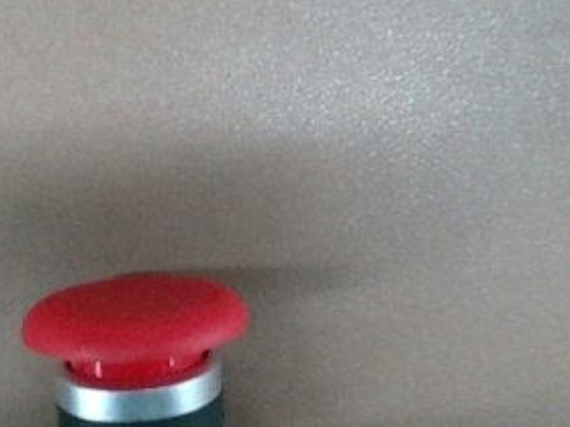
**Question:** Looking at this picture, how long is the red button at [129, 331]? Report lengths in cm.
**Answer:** 4.0

